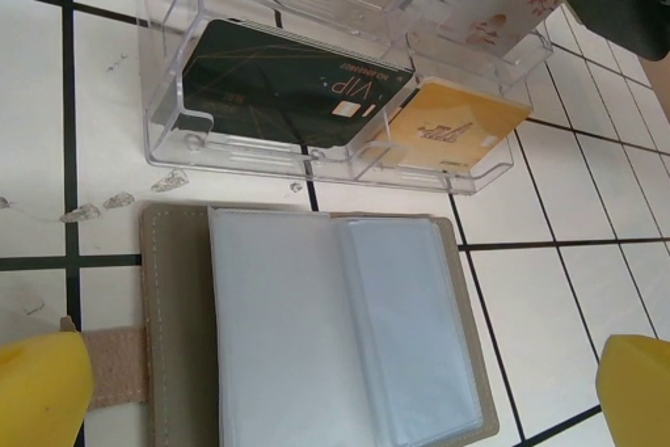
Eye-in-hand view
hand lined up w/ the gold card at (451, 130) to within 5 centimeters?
No.
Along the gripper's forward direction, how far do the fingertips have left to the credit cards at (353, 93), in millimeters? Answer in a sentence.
The credit cards at (353, 93) lies ahead of the gripper tips, along the gripper axis, by 139 millimeters.
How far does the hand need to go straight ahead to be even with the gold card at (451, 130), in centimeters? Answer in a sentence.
The axial distance from the jaws to the gold card at (451, 130) is 17.8 centimeters.
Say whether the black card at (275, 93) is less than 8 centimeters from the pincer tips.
No.
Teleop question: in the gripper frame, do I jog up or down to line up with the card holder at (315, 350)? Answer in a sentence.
To aim directly at the card holder at (315, 350), the end effector must shift, in its own frame, down.
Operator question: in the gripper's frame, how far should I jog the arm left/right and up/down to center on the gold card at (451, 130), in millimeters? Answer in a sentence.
To center the gold card at (451, 130) on the tool axis, the gripper moves 56 millimeters right and 28 millimeters down.
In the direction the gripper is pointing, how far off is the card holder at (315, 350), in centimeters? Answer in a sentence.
The forward distance from the fingertips along the approach axis to the card holder at (315, 350) is 7.1 centimeters.
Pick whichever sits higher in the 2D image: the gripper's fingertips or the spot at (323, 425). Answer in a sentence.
The gripper's fingertips are higher in the 2D image.
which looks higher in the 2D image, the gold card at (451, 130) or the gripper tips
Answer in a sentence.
The gold card at (451, 130) is higher in the 2D image.
